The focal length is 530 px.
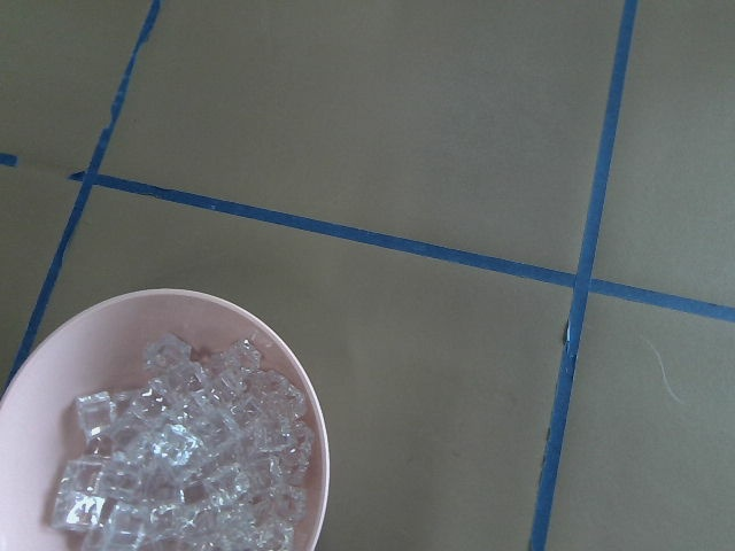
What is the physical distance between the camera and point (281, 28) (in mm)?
458

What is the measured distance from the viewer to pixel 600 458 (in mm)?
358

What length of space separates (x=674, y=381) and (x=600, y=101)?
217mm

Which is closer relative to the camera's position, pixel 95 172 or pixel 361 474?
pixel 361 474

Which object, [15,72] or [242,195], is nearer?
[242,195]

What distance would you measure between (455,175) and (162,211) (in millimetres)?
237

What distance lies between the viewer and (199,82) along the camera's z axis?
45.5 cm

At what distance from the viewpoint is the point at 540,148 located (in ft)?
1.346

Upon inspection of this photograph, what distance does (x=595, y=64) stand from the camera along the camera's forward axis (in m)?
0.421

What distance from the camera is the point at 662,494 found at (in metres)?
0.350

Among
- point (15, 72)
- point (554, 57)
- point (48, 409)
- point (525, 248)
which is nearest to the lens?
point (48, 409)

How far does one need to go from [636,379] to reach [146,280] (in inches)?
14.62

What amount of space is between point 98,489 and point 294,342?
0.518 ft

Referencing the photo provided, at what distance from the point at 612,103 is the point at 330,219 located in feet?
0.779

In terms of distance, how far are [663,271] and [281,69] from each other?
0.339 metres

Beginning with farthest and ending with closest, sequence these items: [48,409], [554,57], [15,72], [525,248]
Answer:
[15,72]
[554,57]
[525,248]
[48,409]

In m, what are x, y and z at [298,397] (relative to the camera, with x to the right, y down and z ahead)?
(-0.045, 0.079, 0.340)

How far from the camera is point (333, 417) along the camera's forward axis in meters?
0.383

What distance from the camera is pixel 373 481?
37.0cm

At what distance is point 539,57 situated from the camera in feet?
1.402

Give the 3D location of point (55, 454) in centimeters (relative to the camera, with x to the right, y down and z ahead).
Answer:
(-20.2, 11.7, 34.2)

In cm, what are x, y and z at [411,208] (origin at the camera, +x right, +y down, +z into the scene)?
(3.3, -5.1, 41.0)

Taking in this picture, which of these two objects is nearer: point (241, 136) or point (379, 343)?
point (379, 343)
